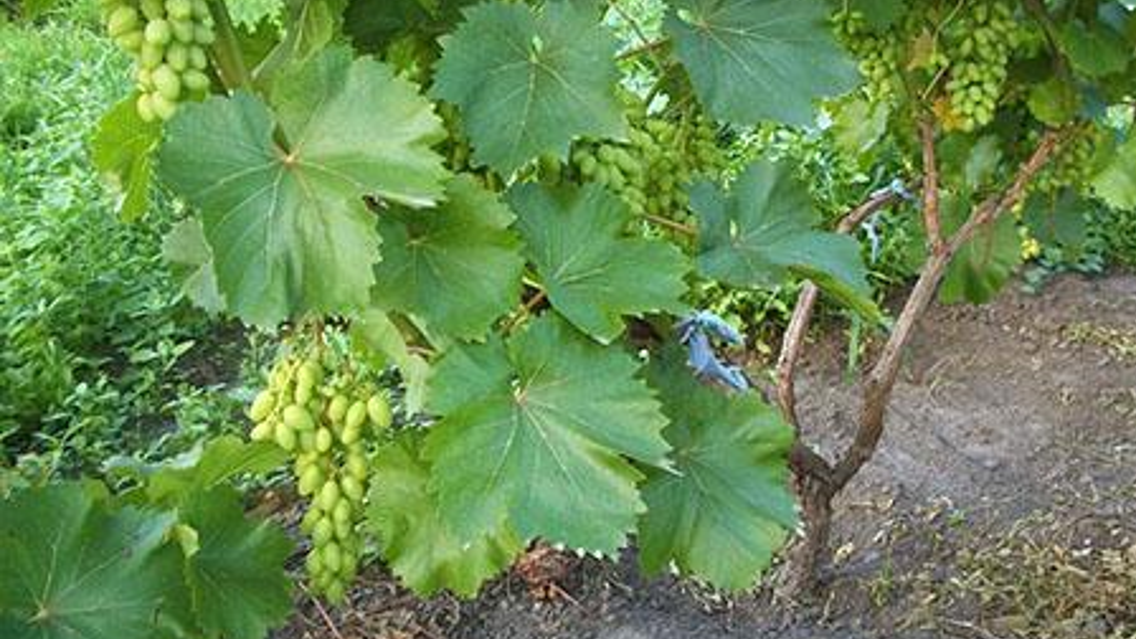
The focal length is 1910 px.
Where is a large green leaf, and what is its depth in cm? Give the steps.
Position in the image: (303, 181)
Edge pixels: (216, 270), (404, 82)
Size in the image = sqrt((404 - 216)^2 + (270 - 82)^2) = 266 px
Real size: about 18.0 cm
Distance from the camera = focal length * real size / size in the image = 1910 * 18.0 / 266 = 129.2 cm
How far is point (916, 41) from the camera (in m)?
1.944
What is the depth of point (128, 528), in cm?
141.9
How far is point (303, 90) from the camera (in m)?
1.325
